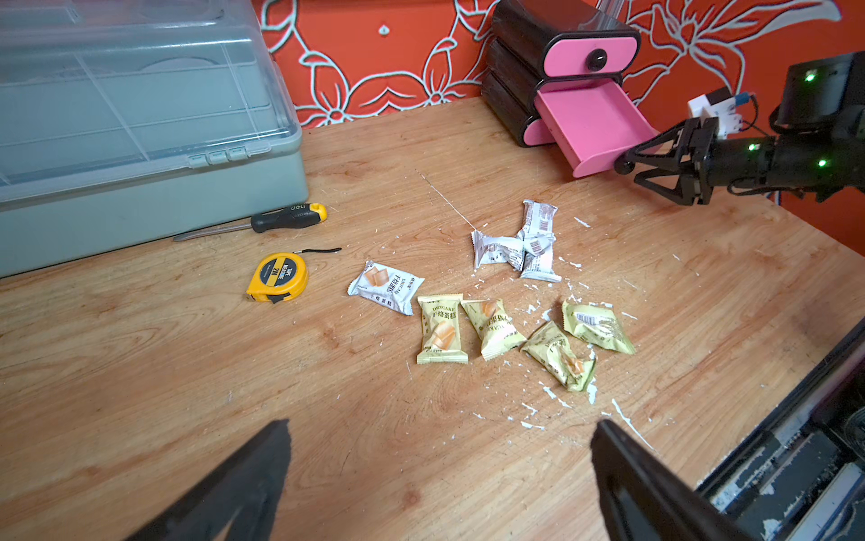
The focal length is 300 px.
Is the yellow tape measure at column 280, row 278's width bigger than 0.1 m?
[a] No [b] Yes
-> [a]
